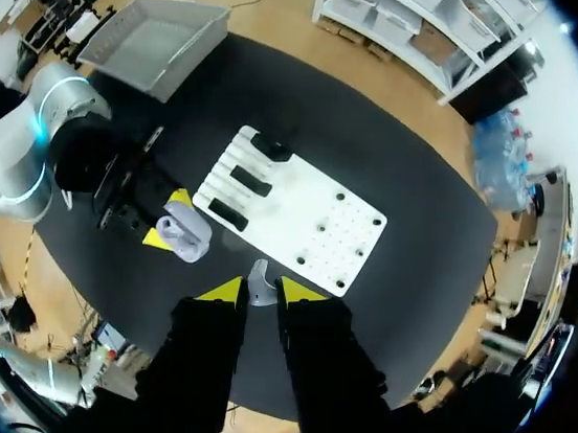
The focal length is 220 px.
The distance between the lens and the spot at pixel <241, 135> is 0.341 metres.
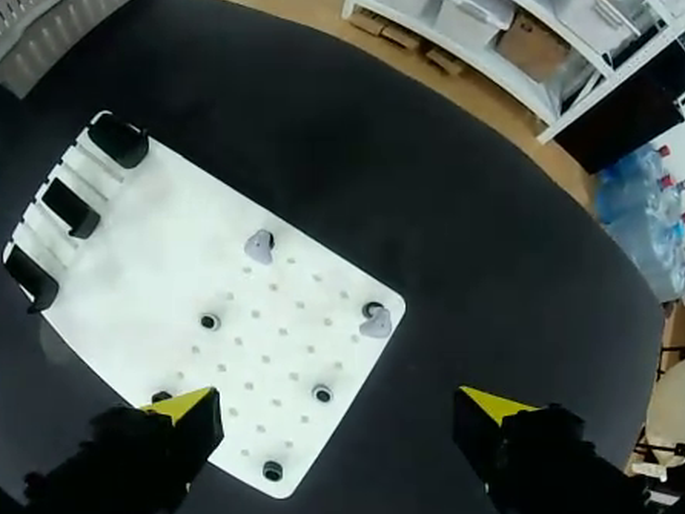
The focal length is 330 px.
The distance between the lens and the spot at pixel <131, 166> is 0.190 metres.
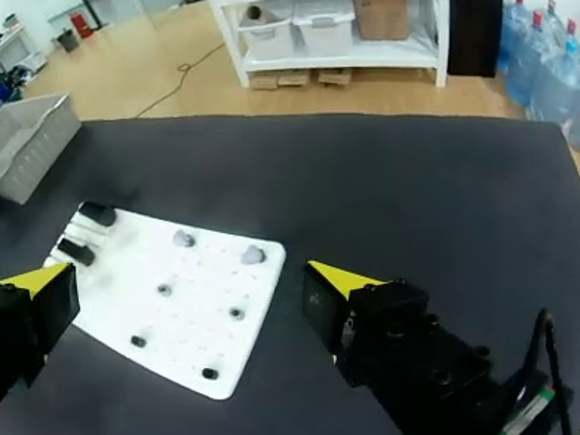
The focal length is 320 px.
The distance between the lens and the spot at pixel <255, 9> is 1.221 metres.
